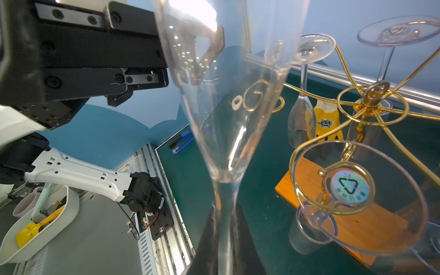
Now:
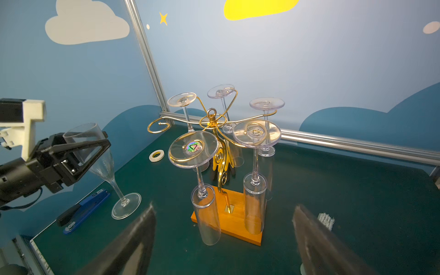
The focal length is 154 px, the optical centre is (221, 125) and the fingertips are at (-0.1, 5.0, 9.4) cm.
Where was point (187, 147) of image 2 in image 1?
[333, 179]
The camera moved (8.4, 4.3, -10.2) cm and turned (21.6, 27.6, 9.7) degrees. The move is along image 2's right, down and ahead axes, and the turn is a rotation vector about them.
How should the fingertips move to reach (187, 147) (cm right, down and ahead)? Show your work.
Same point in image 1: (333, 179)
Lens distortion: small
Without the rotation = (333, 179) rotated by (-21.6, -27.6, -9.7) degrees = (265, 221)
Parallax in x = 265 - 187 = 78 px
Pixels from centre = 265 - 221 = 44 px
Depth = (focal length * move right - pixels from centre * move ahead) / parallax = (154 * 8.4 - 44 * (-10.2)) / 78 = (1293.6 - (-448.8)) / 78 = 1742.4 / 78 = 22.3 cm
Right of the camera: about -4.9 cm
Down from the camera: about 2.9 cm
Offset = (right, down, depth) - fingertips = (-4.9, 2.9, 22.3) - (-0.1, 5.0, 9.4) = (-4.8, -2.1, 12.9) cm
Between the fingers? no
